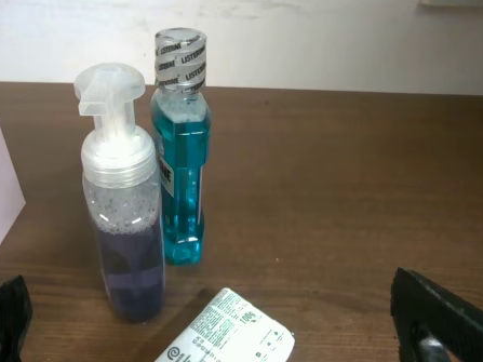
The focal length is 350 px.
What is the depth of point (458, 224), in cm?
33.7
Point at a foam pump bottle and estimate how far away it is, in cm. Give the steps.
Position in the image: (119, 161)
Edge pixels: (85, 196), (159, 189)
Size in pixels = √((159 − 85)² + (196 − 189)²) = 74 px
Real size ≈ 4.1 cm
Distance from the camera = focal length × real size ÷ size in pixels = 350 × 4.1 ÷ 74 = 19.4 cm
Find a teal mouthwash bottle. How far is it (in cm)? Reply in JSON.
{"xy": [179, 104], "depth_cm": 21.4}
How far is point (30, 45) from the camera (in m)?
0.564
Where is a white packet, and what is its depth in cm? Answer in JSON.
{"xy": [232, 334], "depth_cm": 20.7}
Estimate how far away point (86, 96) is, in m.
0.163
